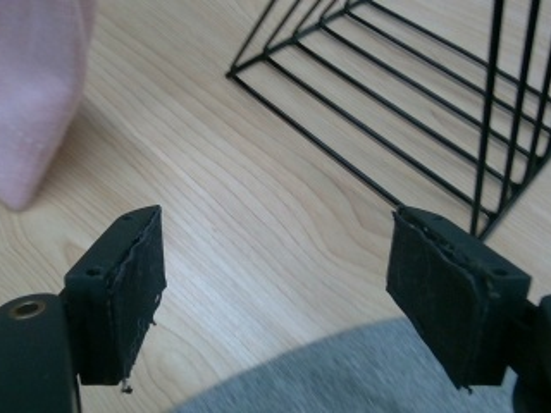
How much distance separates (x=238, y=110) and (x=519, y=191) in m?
0.18

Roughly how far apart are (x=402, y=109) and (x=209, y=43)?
150 millimetres

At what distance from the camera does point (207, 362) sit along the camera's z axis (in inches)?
6.48

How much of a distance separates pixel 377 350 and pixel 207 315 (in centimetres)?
7.8

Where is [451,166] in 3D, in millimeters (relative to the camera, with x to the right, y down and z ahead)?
(108, -25, 240)

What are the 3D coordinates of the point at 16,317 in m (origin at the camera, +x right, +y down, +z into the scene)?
(-0.043, 0.018, 0.059)

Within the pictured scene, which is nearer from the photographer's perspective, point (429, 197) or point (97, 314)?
point (97, 314)

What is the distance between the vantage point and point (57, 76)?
0.17m

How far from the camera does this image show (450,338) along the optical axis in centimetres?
7.6

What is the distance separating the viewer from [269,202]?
0.21m

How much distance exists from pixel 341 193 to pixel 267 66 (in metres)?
0.12

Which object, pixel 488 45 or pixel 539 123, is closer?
pixel 539 123

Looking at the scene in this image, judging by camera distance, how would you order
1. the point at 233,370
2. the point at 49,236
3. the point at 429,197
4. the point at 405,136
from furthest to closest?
the point at 405,136 → the point at 429,197 → the point at 49,236 → the point at 233,370

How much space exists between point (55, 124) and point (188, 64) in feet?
0.38

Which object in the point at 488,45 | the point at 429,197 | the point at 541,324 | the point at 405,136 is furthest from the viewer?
the point at 488,45

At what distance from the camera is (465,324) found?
72mm

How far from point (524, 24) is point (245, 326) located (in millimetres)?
347

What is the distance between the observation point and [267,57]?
0.904 ft

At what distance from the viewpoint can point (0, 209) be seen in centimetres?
19.2

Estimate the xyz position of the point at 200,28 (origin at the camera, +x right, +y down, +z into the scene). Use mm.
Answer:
(-60, -141, 292)

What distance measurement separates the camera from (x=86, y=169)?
0.21 meters

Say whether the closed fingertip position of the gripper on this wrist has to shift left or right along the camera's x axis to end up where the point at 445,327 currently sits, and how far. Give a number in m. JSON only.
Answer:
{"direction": "right", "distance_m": 0.034}

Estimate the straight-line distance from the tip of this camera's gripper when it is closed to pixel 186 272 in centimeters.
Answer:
8.9

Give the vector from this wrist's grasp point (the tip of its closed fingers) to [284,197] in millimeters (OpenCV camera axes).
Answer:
(5, -12, 103)

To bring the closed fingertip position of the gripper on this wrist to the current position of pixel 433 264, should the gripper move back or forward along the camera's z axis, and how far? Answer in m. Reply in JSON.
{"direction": "back", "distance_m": 0.032}

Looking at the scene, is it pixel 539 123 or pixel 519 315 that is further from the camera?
pixel 539 123

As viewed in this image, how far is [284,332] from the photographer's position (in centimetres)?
17.6
